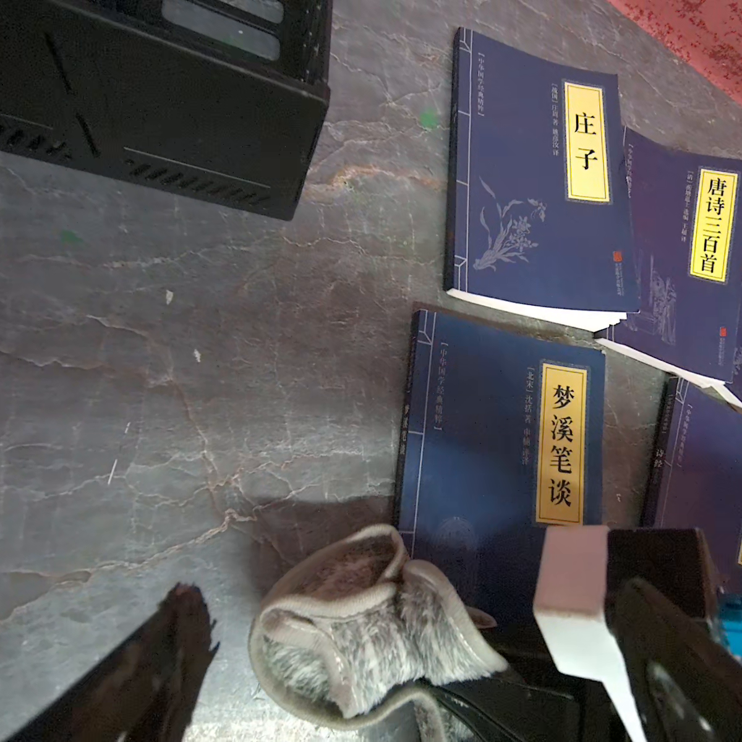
(1) Determine the length of the grey cloth.
Solution: About 8.9 cm.
(2) Estimate the camera's range to the yellow title strip.
Solution: About 27.3 cm.
(3) Tell which is farther away: the book or the grey cloth.
Solution: The book.
(4) If I'm looking through this camera, how far away is the bare desk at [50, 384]?
Solution: About 17.4 cm.
